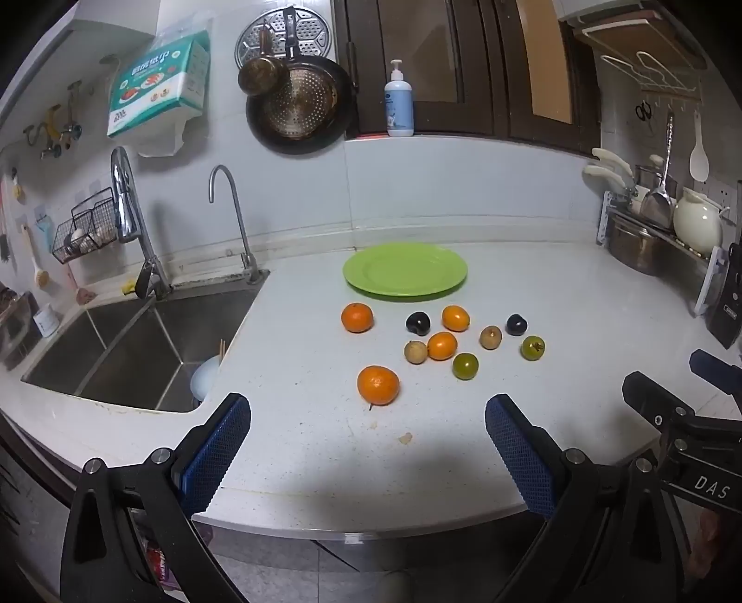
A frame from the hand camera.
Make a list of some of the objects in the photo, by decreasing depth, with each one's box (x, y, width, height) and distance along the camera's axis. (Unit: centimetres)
1. chrome faucet: [209, 164, 52, 119], 54.2 cm
2. green plate: [343, 243, 124, 54], 51.4 cm
3. black frying pan: [246, 7, 108, 147], 43.4 cm
4. small orange fruit: [341, 303, 33, 30], 35.9 cm
5. black round fruit: [405, 311, 26, 25], 34.7 cm
6. small orange fruit: [442, 305, 28, 27], 34.5 cm
7. black round fruit: [506, 314, 22, 22], 32.8 cm
8. small orange fruit: [428, 332, 30, 28], 30.4 cm
9. green cherry tomato: [521, 335, 24, 26], 28.6 cm
10. green cherry tomato: [452, 353, 27, 27], 27.9 cm
11. small orange fruit: [357, 366, 43, 39], 25.4 cm

